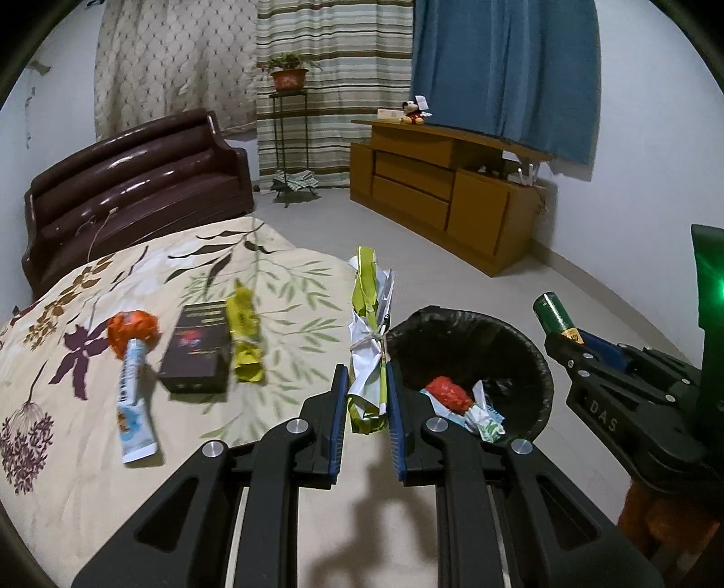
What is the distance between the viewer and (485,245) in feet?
4.278

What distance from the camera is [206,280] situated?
0.286 meters

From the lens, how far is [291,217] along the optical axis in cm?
190.8

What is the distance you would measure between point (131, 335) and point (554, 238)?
1.904m

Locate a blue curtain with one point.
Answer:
(507,68)

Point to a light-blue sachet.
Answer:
[132,407]

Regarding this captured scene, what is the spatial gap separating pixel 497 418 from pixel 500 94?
6.102ft

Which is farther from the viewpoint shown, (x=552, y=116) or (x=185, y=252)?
(x=552, y=116)

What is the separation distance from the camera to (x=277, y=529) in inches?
1.62

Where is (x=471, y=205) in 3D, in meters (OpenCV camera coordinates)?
(0.531, -0.496, 1.265)

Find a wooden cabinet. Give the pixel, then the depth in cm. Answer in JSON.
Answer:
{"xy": [434, 193], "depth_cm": 143.5}

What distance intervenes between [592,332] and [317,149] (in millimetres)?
2382

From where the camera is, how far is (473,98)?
1368mm

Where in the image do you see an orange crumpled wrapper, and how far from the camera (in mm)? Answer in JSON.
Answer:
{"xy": [132, 330], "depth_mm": 188}

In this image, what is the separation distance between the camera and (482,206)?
3.989 feet

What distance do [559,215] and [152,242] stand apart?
6.167 ft

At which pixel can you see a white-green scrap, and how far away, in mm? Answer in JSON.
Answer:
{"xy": [486, 418], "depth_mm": 346}

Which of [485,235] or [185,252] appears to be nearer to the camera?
[185,252]

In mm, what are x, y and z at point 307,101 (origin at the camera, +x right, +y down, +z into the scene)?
(-474, -1625, 1763)

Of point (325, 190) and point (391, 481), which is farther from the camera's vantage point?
point (325, 190)

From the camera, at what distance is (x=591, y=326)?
3.546ft

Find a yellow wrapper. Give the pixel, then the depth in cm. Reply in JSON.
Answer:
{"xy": [244, 339], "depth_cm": 20.3}

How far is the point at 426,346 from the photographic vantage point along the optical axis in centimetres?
41.3
